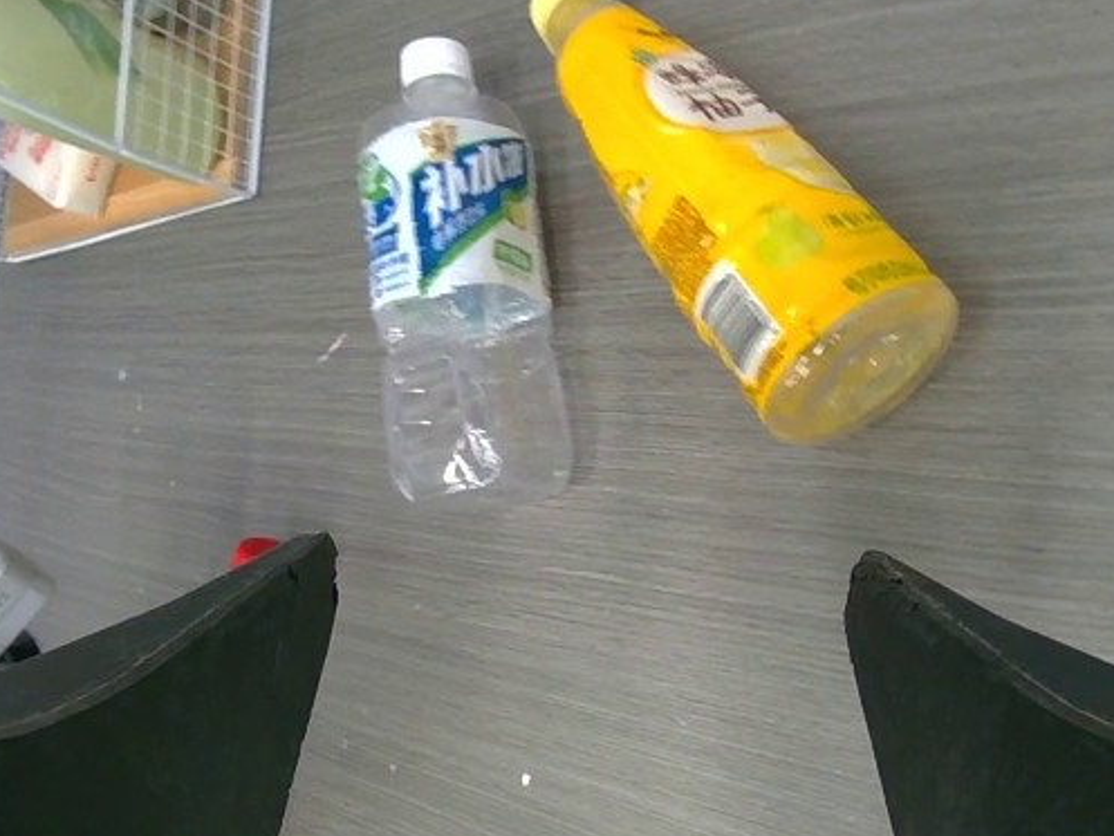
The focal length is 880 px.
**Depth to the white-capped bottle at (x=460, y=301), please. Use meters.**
~0.333 meters

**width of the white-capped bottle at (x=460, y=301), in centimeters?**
~7.0 centimeters

